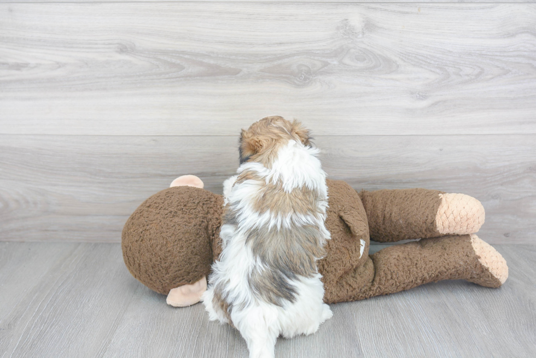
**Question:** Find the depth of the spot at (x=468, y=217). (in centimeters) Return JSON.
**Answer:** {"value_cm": 78}

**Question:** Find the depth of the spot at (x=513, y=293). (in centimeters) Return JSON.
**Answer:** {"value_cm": 79}

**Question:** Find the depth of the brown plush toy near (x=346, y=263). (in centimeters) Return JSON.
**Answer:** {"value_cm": 76}

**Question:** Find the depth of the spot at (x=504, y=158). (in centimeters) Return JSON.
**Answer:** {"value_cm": 88}

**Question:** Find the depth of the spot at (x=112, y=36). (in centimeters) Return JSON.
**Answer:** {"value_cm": 84}

